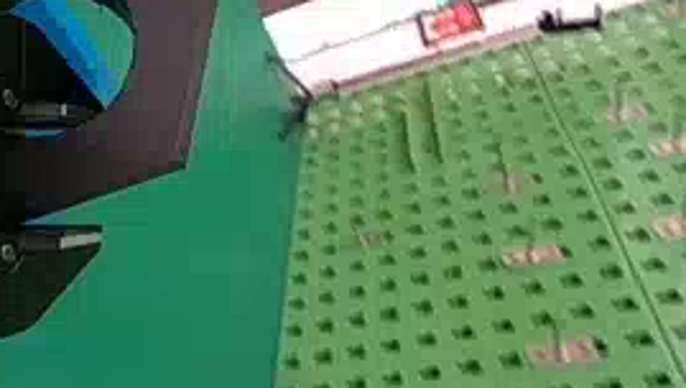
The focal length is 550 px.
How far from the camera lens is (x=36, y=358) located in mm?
413

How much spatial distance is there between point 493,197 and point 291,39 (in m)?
2.083

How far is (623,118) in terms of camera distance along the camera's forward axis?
90.4 cm

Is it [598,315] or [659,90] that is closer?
[598,315]

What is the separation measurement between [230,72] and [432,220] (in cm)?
44.3

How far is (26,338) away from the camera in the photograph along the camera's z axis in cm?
40.8

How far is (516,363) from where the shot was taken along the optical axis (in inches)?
27.15

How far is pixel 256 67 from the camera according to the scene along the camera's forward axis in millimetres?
1130

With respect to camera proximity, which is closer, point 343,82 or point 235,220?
point 235,220

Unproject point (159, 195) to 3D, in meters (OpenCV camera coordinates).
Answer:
(-0.215, 0.001, 0.637)

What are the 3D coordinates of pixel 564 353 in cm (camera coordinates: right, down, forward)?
(26.5, 19.0, 67.2)

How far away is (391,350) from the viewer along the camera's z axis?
29.82 inches

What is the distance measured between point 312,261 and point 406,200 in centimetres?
19.0

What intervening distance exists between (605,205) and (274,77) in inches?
28.65

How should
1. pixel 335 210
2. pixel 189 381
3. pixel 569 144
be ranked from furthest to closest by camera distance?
pixel 335 210 > pixel 569 144 > pixel 189 381

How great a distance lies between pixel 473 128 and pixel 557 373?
483mm

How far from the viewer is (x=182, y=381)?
56.9cm

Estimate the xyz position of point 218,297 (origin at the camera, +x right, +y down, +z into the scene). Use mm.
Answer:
(-155, 127, 678)

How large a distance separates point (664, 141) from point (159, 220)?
73.7cm

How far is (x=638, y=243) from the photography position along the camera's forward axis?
2.431ft

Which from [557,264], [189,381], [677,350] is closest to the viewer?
[189,381]

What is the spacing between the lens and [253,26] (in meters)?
1.211

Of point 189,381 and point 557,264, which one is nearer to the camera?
point 189,381
